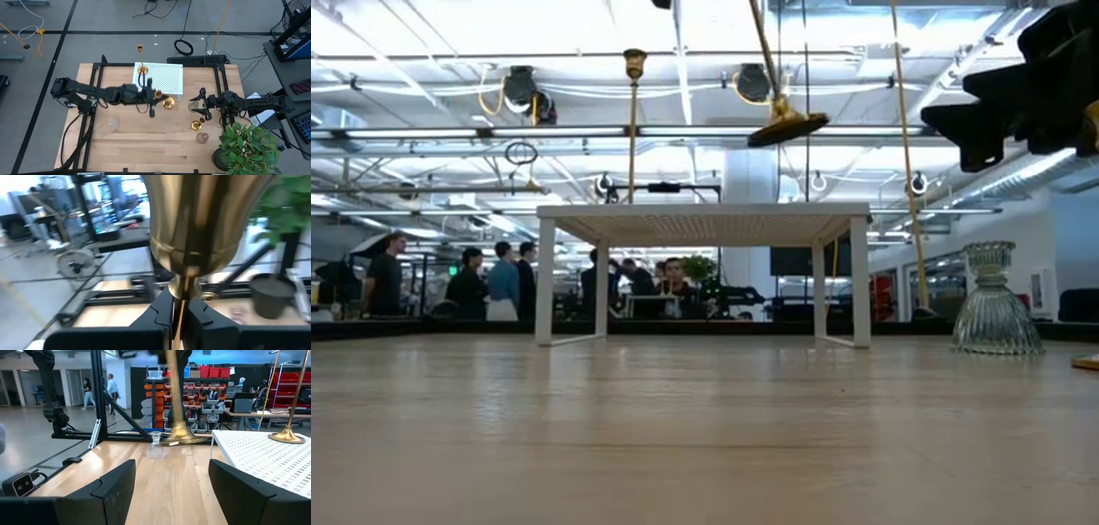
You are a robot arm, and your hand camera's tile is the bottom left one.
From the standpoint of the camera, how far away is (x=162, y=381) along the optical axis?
2.555 meters

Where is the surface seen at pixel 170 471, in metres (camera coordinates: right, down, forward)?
(0.043, 0.105, 0.494)

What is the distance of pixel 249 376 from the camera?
402.4 centimetres

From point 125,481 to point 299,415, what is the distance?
9.020 feet

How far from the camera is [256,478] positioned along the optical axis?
0.074m

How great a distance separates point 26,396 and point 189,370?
15.911 feet

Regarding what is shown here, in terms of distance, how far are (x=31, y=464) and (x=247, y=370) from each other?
16.545ft

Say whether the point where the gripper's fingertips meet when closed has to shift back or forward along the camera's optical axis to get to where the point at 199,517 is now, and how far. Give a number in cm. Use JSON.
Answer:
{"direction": "forward", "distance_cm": 20.9}

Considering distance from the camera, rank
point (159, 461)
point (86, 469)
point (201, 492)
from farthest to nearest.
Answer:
point (159, 461) → point (86, 469) → point (201, 492)

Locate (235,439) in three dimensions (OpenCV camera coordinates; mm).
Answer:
(184, 2, 362)

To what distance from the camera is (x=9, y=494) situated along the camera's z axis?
349 millimetres

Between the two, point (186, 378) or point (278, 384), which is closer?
point (186, 378)

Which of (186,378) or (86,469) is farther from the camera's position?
(186,378)

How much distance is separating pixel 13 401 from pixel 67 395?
154.1 cm

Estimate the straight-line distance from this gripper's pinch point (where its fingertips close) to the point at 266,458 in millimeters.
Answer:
237

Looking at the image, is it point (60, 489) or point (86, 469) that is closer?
point (60, 489)

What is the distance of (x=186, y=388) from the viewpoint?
224.9 cm

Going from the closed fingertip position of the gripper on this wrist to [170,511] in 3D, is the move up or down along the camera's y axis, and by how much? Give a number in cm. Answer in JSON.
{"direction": "down", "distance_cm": 13.8}

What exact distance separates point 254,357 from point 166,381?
9.990 feet

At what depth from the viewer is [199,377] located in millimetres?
2166

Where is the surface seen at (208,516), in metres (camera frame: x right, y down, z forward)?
(0.108, 0.160, 0.321)

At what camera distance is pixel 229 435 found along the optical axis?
1.299ft

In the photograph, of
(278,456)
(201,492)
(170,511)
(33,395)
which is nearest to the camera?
(278,456)

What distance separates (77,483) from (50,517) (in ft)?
1.495

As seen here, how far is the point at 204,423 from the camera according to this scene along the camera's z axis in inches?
92.19

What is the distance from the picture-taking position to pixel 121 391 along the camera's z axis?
4701 mm

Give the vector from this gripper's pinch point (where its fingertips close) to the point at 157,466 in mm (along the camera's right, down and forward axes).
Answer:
(-6, 76, 417)
